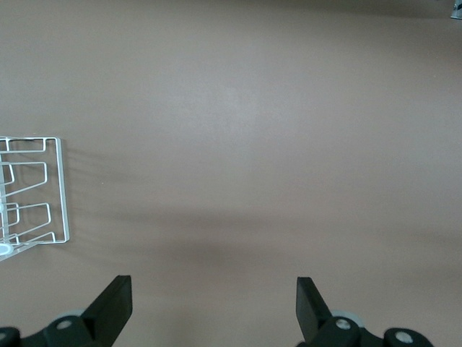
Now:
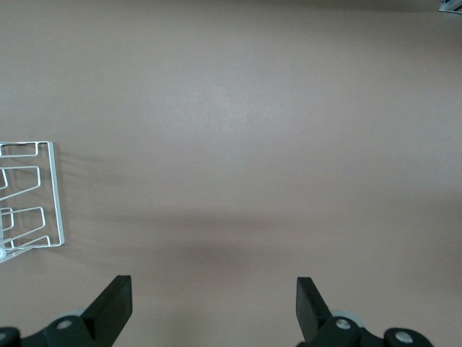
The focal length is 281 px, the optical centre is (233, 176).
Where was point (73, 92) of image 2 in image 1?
[82, 89]
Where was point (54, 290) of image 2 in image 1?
[57, 286]
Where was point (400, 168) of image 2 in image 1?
[407, 174]
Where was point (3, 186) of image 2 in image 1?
[10, 181]
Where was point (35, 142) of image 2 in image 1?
[43, 138]
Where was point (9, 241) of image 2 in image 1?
[14, 236]
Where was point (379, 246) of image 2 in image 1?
[384, 252]
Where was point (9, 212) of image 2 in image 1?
[15, 208]
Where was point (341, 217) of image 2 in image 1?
[347, 222]
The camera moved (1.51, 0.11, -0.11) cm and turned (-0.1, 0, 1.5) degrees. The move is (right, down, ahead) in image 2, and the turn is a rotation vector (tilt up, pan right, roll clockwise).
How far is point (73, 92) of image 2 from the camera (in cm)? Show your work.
In image 1: (82, 89)
Lens distortion: small
Without the rotation = (82, 89) rotated by (0.1, 0, -1.5) degrees = (80, 92)
Disparity in x = 80 - 73 = 7 px, too small to triangulate
Depth by eye ≈ 58.6 cm
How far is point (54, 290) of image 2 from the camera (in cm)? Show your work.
In image 1: (57, 286)
Lens distortion: small
Without the rotation = (57, 286) rotated by (0.1, 0, -1.5) degrees = (60, 290)
Disparity in x = 60 - 54 = 6 px, too small to triangulate
Depth by eye ≈ 62.9 cm
